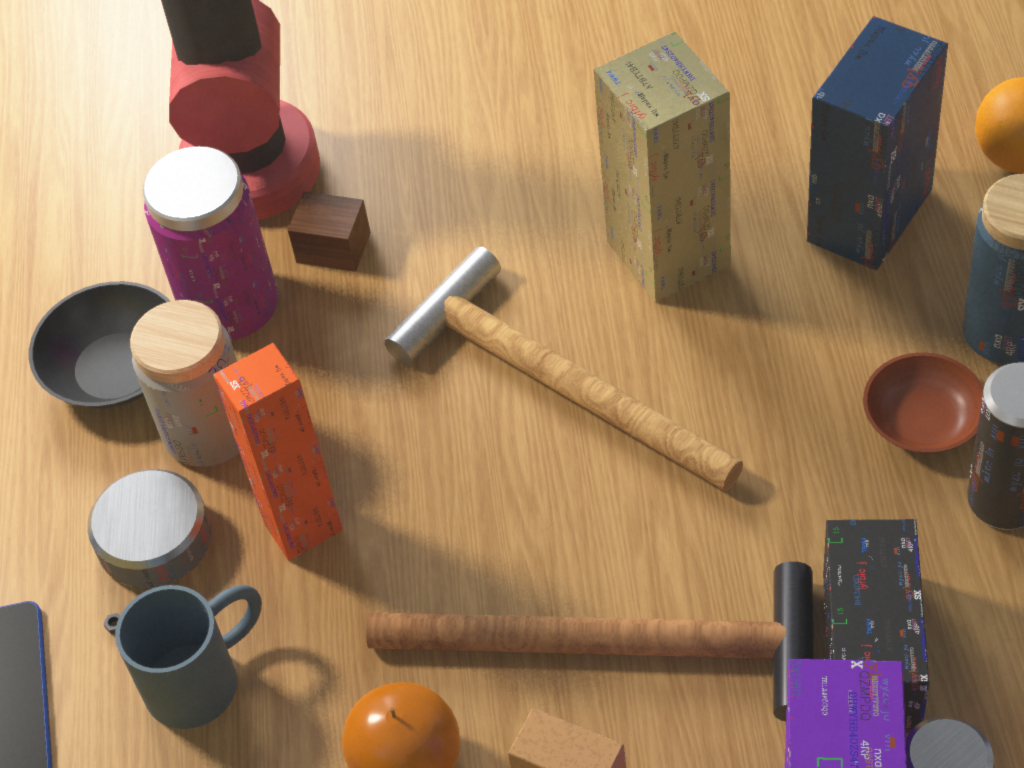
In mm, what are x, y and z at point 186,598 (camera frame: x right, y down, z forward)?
(-221, 145, 1431)

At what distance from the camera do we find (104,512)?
152.2 centimetres

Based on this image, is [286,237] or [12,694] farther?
[286,237]

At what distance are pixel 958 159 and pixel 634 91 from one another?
33.4 cm

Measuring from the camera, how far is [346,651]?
1477 mm

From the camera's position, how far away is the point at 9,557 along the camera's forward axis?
1.55 meters

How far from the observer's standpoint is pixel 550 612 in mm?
1481

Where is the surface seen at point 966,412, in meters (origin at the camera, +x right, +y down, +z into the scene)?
(0.332, 0.021, 1.540)

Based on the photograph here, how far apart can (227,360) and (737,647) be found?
0.41 meters

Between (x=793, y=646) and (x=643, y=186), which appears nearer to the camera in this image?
(x=793, y=646)

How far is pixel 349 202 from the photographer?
1669 millimetres

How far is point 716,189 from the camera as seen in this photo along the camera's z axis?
1.57 m

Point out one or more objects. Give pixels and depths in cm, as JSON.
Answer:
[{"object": "hammer", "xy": [550, 368], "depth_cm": 157.7}]

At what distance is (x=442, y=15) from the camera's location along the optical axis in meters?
1.84

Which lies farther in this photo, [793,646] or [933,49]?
[933,49]

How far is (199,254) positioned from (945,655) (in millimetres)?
608

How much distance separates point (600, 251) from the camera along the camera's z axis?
1.67m

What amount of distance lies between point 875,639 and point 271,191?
0.63 meters
